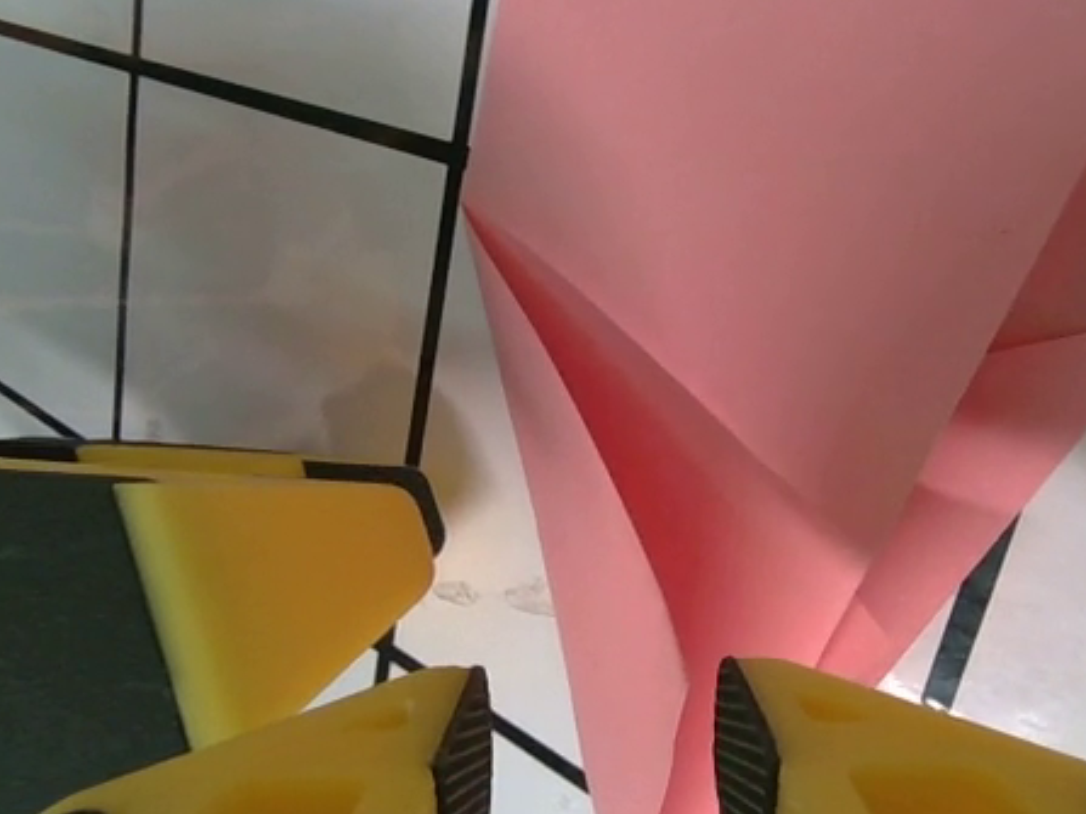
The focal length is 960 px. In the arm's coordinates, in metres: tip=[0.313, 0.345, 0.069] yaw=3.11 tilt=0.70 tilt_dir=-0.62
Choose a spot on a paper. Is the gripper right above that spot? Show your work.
Paper: at (817, 202)
Spot straight below the gripper: (816, 565)
Error right in the picture ≈ 0.000 m
Error up in the picture ≈ 0.051 m
Picture right, in the arm's axes = (cos(yaw), sin(yaw)) = (cos(3.11), sin(3.11)) = (-1.000, 0.032)
Picture up, in the arm's axes = (-sin(yaw), cos(yaw)) = (-0.032, -1.000)
Move = error right × picture right + error up × picture up = 0.000 × (-1.000, 0.032) + 0.051 × (-0.032, -1.000) = (-0.002, -0.051) m
Goal = tip + move = (0.313, 0.345) + (-0.002, -0.051) = (0.311, 0.294) m
Distance to move = √((-0.002)² + (-0.051)²) = 0.051 m
Lined up (within 0.02 m)? 0.051 ≥ 0.02, so no
